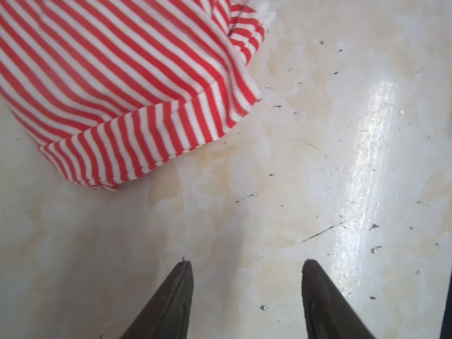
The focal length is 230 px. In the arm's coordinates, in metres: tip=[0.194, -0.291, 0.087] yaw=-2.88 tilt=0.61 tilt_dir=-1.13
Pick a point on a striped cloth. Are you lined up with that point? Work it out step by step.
Striped cloth: pixel (118, 39)
Spot straight below the gripper: (253, 236)
Gap right in the picture ~ -0.076 m
Gap up in the picture ~ 0.118 m
Picture right, in the arm's axes = (cos(yaw), sin(yaw)) = (cos(-2.88), sin(-2.88)) = (-0.966, -0.259)
Picture up, in the arm's axes = (-sin(yaw), cos(yaw)) = (0.259, -0.966)
Move = gap right * picture right + gap up * picture up = -0.076 * (-0.966, -0.259) + 0.118 * (0.259, -0.966) = (0.104, -0.094) m
New position = tip + move = (0.194, -0.291) + (0.104, -0.094) = (0.298, -0.385) m
Distance to move = sqrt(0.104**2 + (-0.094)**2) = 0.140 m
Lined up (within 0.02 m)? 0.140 >= 0.02, so no
